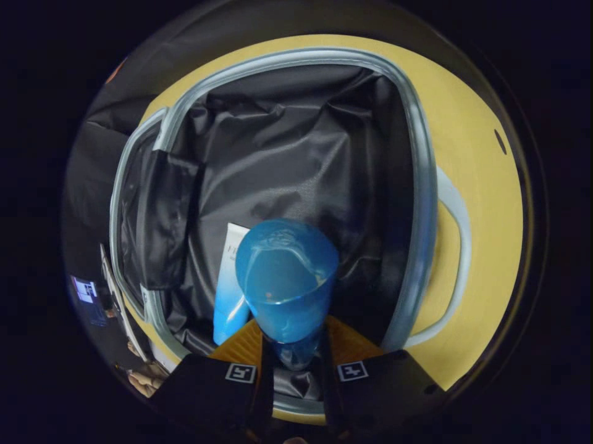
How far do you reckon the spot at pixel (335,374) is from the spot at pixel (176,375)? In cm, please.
Roughly 6.3cm in a straight line.
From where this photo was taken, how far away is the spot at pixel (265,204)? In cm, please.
Looks like 19.1cm.
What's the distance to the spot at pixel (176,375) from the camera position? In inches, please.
I'd estimate 1.8in.
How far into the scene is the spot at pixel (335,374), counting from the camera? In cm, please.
Roughly 5.5cm from the viewpoint.
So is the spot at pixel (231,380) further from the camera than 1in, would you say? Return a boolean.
True
